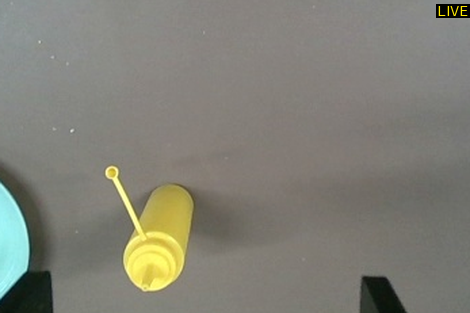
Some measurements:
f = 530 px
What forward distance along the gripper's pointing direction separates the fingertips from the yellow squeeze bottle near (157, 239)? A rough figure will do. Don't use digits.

Twenty-four centimetres

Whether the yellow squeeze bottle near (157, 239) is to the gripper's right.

No

